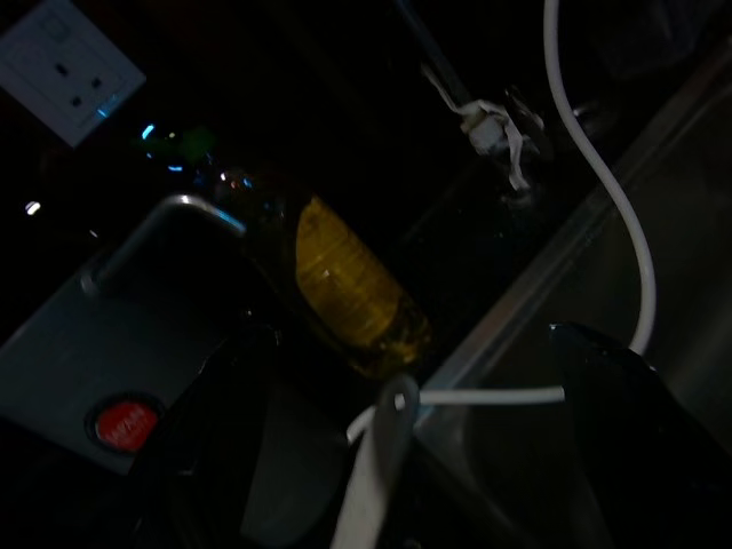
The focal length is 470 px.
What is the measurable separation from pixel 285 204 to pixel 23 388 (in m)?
0.202

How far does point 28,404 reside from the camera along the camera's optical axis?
0.265 metres

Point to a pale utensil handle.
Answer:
[379,469]

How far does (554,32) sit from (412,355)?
0.283 meters

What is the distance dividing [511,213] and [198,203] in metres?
0.334

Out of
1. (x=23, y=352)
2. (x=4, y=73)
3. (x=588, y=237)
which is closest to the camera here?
(x=23, y=352)

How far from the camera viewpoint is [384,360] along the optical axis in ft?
1.368

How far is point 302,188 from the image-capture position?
367 millimetres

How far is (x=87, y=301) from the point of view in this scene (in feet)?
0.878

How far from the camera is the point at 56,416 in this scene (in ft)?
0.885

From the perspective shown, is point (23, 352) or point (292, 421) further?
point (292, 421)

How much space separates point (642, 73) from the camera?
0.482 m

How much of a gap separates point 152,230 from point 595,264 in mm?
361

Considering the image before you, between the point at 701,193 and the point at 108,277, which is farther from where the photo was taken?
the point at 701,193

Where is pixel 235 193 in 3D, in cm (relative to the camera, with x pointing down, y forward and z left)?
(-5.8, 34.3, 10.1)

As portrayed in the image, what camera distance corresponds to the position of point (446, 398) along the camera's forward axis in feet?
1.220

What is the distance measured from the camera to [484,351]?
0.392 m

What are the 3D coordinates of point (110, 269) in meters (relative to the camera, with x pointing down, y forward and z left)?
(-0.002, 0.264, 0.150)
